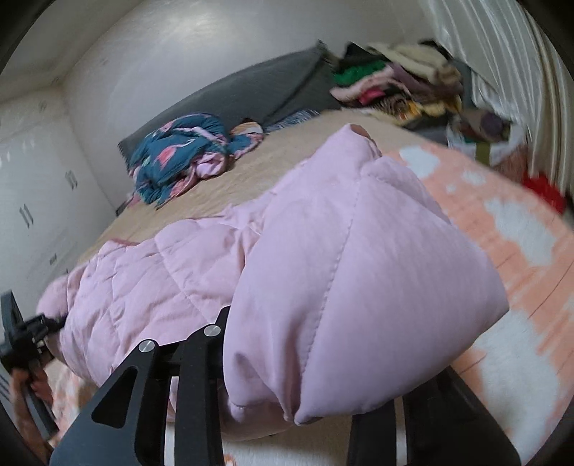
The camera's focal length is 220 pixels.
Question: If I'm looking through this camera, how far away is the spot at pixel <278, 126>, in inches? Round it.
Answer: I'd estimate 60 in.

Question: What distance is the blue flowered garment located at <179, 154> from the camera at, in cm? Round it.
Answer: 96 cm from the camera.

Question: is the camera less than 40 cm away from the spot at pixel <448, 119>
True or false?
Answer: false

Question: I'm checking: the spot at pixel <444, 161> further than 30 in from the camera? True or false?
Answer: false

